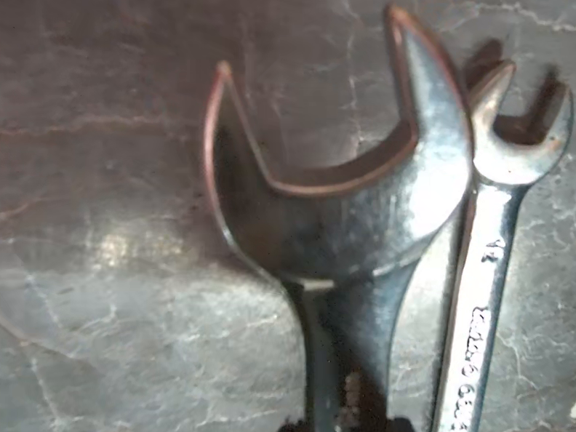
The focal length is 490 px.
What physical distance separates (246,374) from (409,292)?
0.046m

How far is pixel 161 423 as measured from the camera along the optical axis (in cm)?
13.7

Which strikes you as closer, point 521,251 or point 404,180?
point 404,180

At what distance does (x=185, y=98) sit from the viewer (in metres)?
0.101

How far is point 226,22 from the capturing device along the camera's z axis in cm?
9.5

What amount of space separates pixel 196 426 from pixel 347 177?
0.325ft

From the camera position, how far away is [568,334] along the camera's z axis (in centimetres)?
13.2

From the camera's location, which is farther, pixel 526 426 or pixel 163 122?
pixel 526 426

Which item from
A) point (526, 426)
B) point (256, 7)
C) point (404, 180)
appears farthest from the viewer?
point (526, 426)

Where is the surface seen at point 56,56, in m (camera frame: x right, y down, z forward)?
(-0.043, -0.029, 0.097)

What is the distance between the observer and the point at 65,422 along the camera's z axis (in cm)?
13.6

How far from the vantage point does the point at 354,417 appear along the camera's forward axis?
0.278 feet

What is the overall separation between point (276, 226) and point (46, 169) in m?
0.065

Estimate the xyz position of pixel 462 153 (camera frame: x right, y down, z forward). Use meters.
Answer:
(0.023, -0.008, 0.060)

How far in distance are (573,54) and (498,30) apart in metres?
0.019

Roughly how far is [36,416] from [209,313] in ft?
0.166

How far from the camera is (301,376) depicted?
0.437ft

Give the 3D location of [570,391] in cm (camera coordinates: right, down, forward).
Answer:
(8.4, 4.8, 14.0)

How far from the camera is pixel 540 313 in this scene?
128mm

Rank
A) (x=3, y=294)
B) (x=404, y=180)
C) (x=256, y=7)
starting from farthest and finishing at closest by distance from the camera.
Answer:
(x=3, y=294)
(x=256, y=7)
(x=404, y=180)

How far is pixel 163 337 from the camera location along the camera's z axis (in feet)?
0.413

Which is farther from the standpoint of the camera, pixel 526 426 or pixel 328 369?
pixel 526 426

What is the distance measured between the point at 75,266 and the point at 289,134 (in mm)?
55
